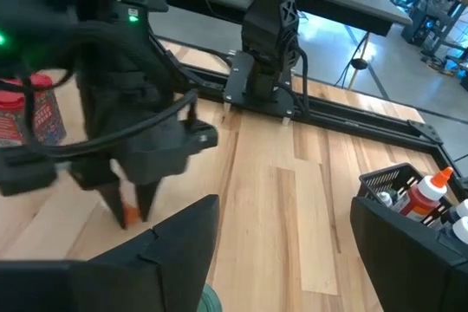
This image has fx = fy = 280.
Q: To slip past the orange-capped bottle at column 416, row 204 without contact, should the gripper travel along the right or left part of the frame?
A: left
Q: With x increasing rightward, is the step dx from the red box at column 5, row 100 to the image centre positive?
A: yes
